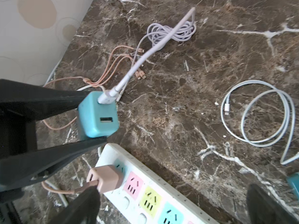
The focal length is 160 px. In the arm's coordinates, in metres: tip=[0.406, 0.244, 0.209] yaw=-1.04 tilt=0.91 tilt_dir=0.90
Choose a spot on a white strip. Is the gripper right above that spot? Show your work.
White strip: at (117, 158)
Going straight down, the gripper lands at: (222, 176)
Gap right in the image ≈ -0.192 m
Gap up in the image ≈ 0.029 m
Image right, in the arm's axes = (cos(yaw), sin(yaw)) = (cos(-1.04), sin(-1.04)) = (0.506, -0.862)
Image up, in the arm's axes = (-sin(yaw), cos(yaw)) = (0.862, 0.506)
Move = gap right * image right + gap up * image up = -0.192 * (0.506, -0.862) + 0.029 * (0.862, 0.506) = (-0.072, 0.180) m
Target = tip + move = (0.406, 0.244) + (-0.072, 0.180) = (0.334, 0.424) m
Distance to move = sqrt((-0.072)^2 + 0.180^2) = 0.194 m
Lined up (within 0.02 m)? 0.194 >= 0.02, so no
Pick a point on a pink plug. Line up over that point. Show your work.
Pink plug: at (104, 178)
Going straight down, the gripper lands at: (222, 176)
Gap right in the image ≈ -0.177 m
Gap up in the image ≈ -0.002 m
Image right, in the arm's axes = (cos(yaw), sin(yaw)) = (cos(-1.04), sin(-1.04)) = (0.506, -0.862)
Image up, in the arm's axes = (-sin(yaw), cos(yaw)) = (0.862, 0.506)
Move = gap right * image right + gap up * image up = -0.177 * (0.506, -0.862) + (-0.002) * (0.862, 0.506) = (-0.091, 0.152) m
Target = tip + move = (0.406, 0.244) + (-0.091, 0.152) = (0.315, 0.396) m
Distance to move = sqrt((-0.091)^2 + 0.152^2) = 0.177 m
Lined up before moving (within 0.02 m)? 0.177 >= 0.02, so no
